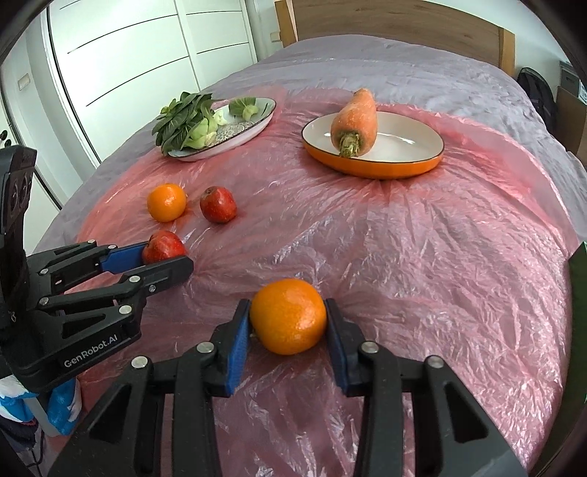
Query: So how far away from us is the spot at pixel column 230, row 388 in this picture? Reply in plain English.
Result: In camera coordinates, the spot at pixel column 230, row 388 has a depth of 6.4 cm.
Query: Relative to the camera, is the spot at pixel column 170, row 269 farther off than the spot at pixel column 385, row 150?
Result: Nope
Query: Let me know the depth of the spot at pixel column 295, row 408. Reply in plain English.
Result: Seen from the camera, the spot at pixel column 295, row 408 lies at a depth of 8.8 cm.
Query: How far is the spot at pixel column 188, row 83 from where the picture was taken? Reply in plain English.
Result: The camera sees the spot at pixel column 188, row 83 at a depth of 89.4 cm.
Query: For this image, determine the depth of the spot at pixel column 324, row 354. Reply in plain English.
Result: The range from the camera to the spot at pixel column 324, row 354 is 10.5 cm.
Query: What's the depth to the spot at pixel column 402, row 158? Reply in plain English.
Result: The camera sees the spot at pixel column 402, row 158 at a depth of 19.4 cm.
Query: What distance is there between the spot at pixel column 295, row 408 and the spot at pixel column 170, row 269? Reply in plain English.
Result: Taking depth into account, the spot at pixel column 295, row 408 and the spot at pixel column 170, row 269 are 11.0 cm apart.
